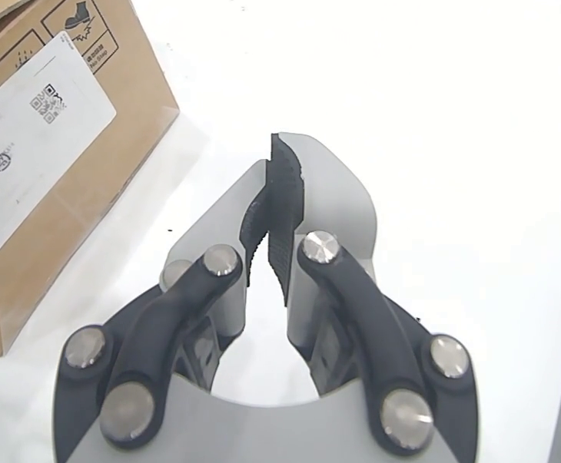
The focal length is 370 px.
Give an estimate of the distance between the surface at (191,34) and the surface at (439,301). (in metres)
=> about 0.334 metres
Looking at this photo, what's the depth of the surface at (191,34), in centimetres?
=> about 35.3 centimetres
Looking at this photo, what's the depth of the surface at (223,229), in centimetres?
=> about 9.9 centimetres
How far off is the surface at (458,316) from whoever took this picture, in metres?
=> about 0.263 metres
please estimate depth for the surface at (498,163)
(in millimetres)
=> about 297 millimetres
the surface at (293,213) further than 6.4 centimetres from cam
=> yep
